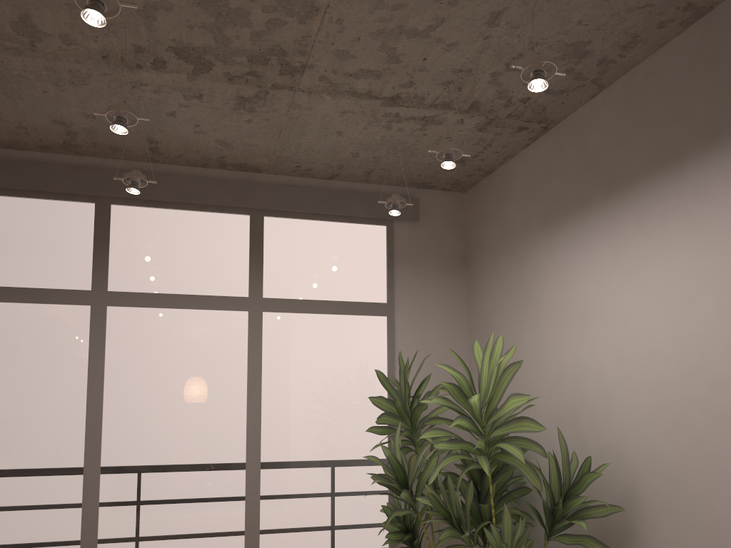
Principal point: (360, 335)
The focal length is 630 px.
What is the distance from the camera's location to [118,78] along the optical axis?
126 inches

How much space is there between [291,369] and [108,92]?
2.06m

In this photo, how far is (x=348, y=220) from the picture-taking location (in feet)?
15.3

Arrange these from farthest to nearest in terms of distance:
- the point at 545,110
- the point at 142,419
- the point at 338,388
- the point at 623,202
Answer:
the point at 338,388 > the point at 142,419 > the point at 545,110 > the point at 623,202

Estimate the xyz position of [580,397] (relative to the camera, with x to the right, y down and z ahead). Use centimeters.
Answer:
(120, 34, 346)

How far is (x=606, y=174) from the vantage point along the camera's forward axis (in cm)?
329

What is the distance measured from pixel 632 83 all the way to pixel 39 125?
3309 millimetres

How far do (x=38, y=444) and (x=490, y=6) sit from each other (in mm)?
3541

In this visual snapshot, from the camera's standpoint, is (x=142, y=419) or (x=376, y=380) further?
(x=376, y=380)

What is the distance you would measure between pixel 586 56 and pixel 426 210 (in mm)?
1975

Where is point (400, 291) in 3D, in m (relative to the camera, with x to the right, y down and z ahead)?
(0.30, -0.33, 4.73)

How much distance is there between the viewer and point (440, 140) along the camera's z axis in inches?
156

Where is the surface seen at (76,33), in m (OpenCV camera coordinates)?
(-1.27, -1.35, 2.81)

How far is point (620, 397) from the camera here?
10.3ft

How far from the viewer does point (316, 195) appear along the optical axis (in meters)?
4.57

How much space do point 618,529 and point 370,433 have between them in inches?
74.0

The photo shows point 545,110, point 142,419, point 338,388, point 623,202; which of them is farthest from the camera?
point 338,388

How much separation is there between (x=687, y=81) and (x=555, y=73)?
0.84 m

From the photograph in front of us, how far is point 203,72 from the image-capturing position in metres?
3.14

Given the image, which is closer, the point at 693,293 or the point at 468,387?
the point at 693,293

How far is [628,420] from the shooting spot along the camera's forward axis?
3083 millimetres

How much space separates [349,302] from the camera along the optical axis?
15.1ft

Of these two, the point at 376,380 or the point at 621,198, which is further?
the point at 376,380
